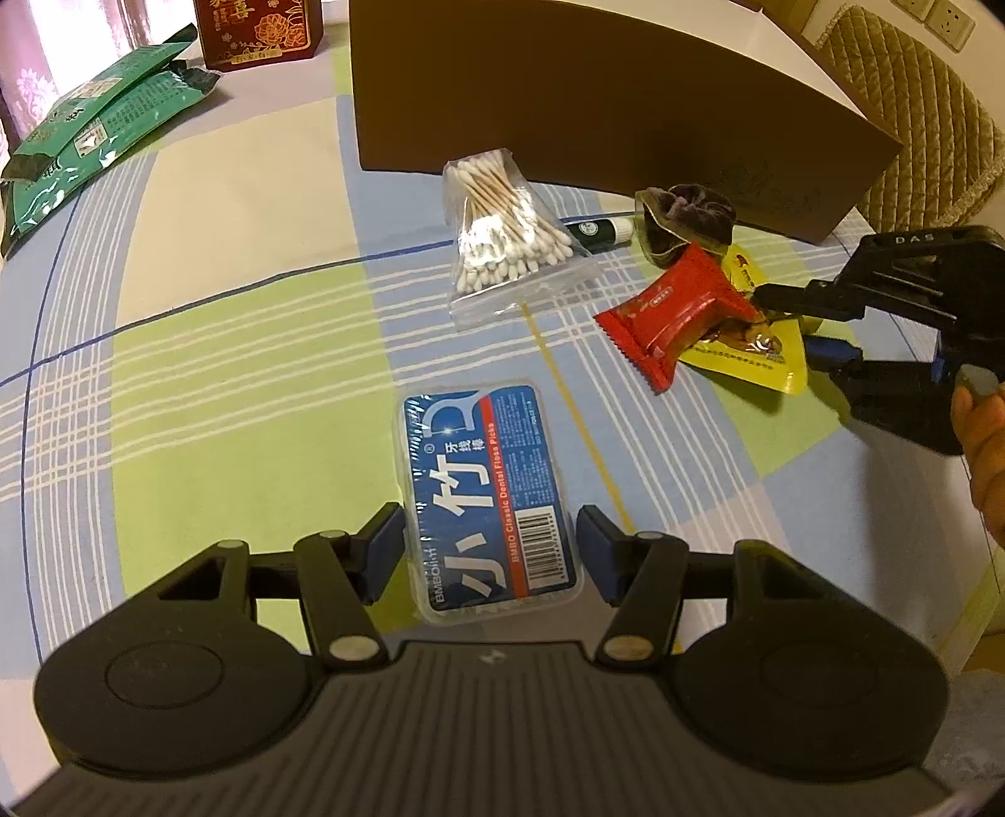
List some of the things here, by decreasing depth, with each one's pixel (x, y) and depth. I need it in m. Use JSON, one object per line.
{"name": "red snack packet", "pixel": [652, 328], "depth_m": 0.207}
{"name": "yellow snack packet", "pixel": [771, 356], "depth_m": 0.196}
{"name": "brown cardboard box", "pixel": [659, 93], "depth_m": 0.194}

